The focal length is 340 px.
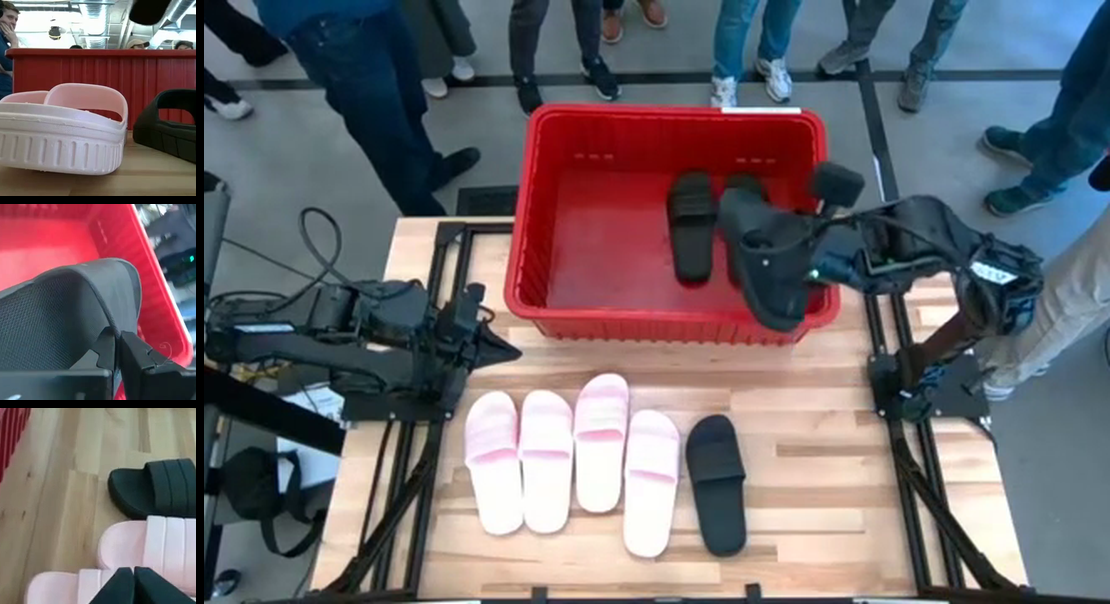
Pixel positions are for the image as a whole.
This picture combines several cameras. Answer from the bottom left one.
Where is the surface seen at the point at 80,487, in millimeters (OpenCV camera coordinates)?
(-26, -27, 511)

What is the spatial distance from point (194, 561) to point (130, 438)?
11.99 inches

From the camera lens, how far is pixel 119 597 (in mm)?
78

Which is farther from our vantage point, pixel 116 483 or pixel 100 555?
pixel 116 483

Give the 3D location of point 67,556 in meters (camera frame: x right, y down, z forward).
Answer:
(-0.038, 0.062, 0.421)

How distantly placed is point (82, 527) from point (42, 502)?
6.8cm

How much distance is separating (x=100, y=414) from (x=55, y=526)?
29.3 cm

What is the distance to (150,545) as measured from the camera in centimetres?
39.6

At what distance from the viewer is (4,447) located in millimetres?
439

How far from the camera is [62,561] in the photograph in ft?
1.36

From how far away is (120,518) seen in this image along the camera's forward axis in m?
0.48

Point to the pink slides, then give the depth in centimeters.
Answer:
(187,558), 38.5 centimeters

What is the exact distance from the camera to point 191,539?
40.7 centimetres

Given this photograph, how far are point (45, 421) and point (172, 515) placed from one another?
0.29m

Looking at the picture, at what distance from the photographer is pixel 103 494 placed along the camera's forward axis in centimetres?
51.0

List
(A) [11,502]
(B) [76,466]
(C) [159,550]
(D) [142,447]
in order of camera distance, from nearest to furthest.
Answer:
1. (C) [159,550]
2. (A) [11,502]
3. (B) [76,466]
4. (D) [142,447]

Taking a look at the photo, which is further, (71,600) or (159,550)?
(159,550)

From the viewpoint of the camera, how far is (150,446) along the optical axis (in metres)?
0.62
